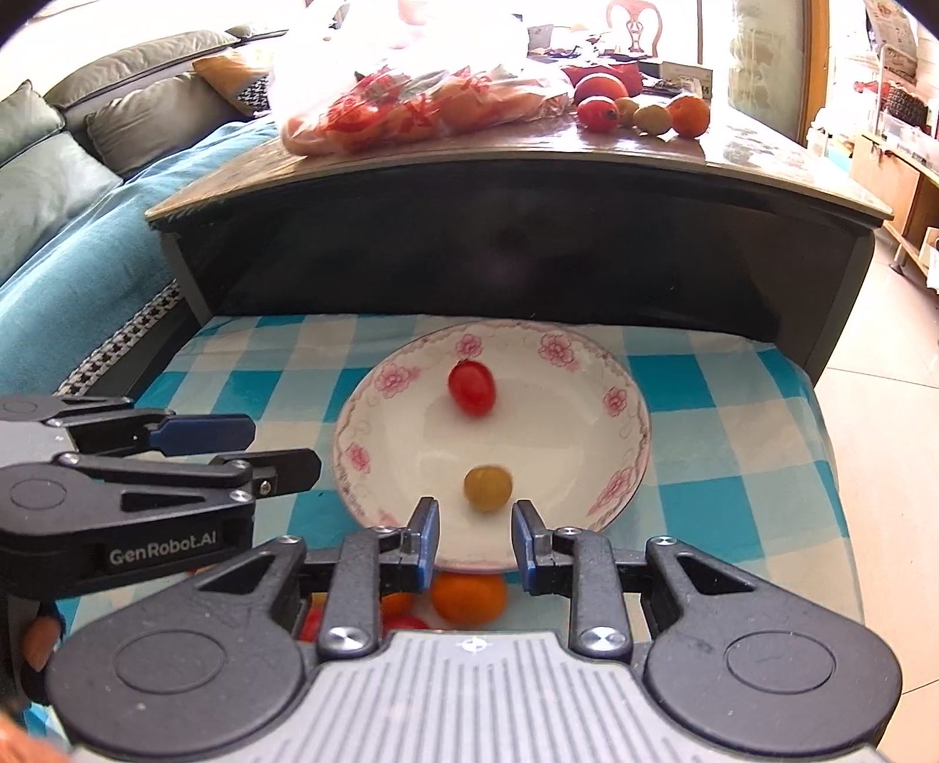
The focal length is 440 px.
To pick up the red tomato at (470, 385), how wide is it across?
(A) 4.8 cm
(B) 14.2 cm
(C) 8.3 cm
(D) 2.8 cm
D

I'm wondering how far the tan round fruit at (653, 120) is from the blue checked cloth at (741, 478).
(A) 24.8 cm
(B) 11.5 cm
A

